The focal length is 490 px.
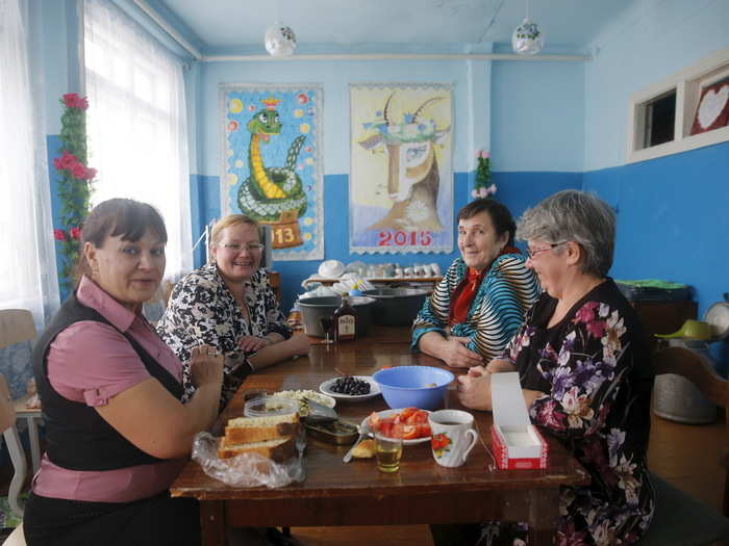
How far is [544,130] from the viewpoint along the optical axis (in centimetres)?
582

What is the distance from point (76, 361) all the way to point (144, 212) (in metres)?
0.43

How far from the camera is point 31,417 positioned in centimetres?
243

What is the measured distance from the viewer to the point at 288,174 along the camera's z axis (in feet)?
19.0

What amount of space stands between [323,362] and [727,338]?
10.2ft

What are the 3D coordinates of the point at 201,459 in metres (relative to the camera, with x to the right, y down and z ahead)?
(-0.33, 0.38, 1.00)

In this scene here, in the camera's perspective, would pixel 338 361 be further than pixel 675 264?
No

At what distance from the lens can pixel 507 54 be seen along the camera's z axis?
5.64 m

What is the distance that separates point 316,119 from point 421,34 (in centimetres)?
149

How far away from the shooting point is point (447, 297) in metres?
2.19

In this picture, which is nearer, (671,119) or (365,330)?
(365,330)

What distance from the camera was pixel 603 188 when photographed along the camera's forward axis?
5.31 meters

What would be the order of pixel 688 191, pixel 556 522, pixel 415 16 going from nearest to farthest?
pixel 556 522 → pixel 688 191 → pixel 415 16

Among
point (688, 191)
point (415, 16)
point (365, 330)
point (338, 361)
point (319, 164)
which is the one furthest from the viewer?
point (319, 164)

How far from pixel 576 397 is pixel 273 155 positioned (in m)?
5.20

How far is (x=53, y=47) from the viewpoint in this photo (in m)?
3.29

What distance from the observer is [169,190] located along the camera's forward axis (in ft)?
17.1

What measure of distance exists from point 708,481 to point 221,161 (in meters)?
5.34

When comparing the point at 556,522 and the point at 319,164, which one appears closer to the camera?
the point at 556,522

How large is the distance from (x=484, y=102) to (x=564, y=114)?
3.30ft

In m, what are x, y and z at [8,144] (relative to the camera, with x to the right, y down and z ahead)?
(-2.06, -0.75, 2.84)

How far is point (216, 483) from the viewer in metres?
0.94

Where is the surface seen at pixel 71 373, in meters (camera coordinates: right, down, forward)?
(-0.66, 0.23, 1.11)
